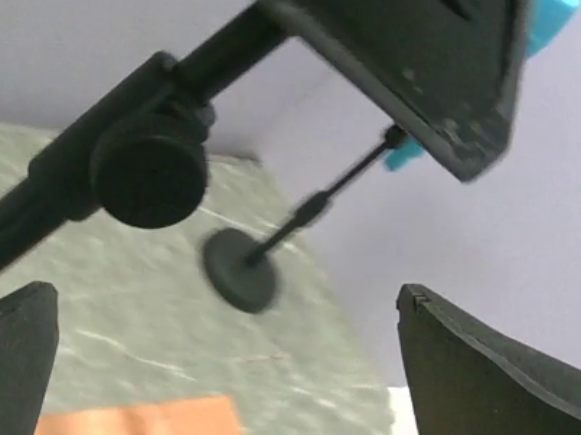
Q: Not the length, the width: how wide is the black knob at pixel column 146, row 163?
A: 2.2 centimetres
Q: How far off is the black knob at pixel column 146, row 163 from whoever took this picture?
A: 11.8 centimetres
